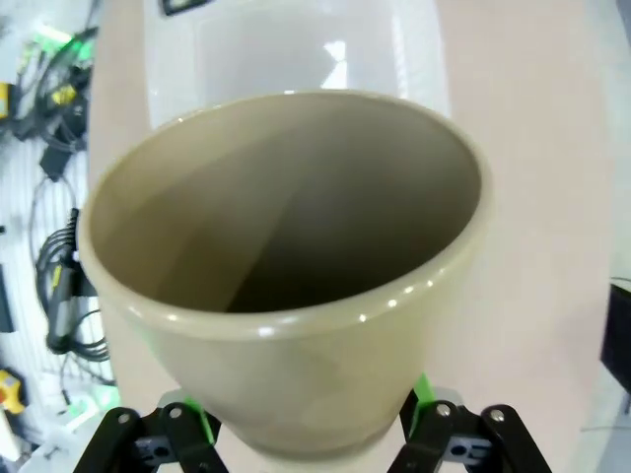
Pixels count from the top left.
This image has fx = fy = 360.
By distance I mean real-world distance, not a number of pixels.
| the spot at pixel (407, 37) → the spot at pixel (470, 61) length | 7 cm |
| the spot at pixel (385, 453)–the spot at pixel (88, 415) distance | 52 cm |
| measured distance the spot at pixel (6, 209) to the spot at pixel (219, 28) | 59 cm |
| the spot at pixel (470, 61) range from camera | 30 cm |
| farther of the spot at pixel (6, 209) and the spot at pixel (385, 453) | The spot at pixel (6, 209) |
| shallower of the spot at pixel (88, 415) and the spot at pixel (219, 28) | The spot at pixel (219, 28) |
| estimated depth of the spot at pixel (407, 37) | 30 cm |
